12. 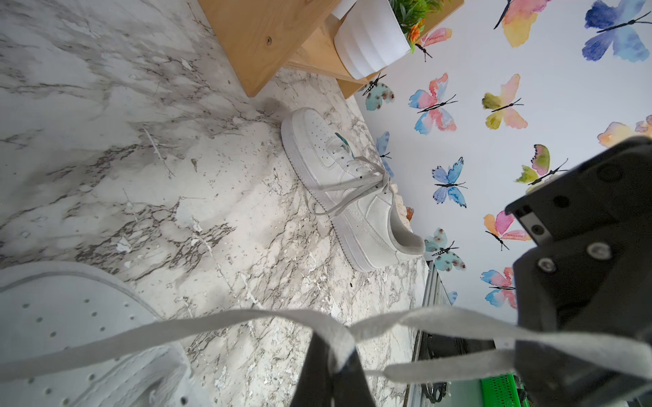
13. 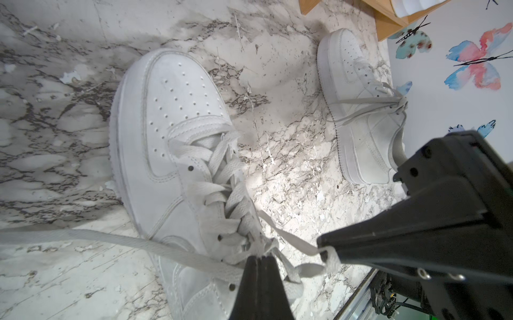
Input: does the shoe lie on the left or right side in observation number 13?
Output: right
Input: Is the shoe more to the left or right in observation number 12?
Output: left
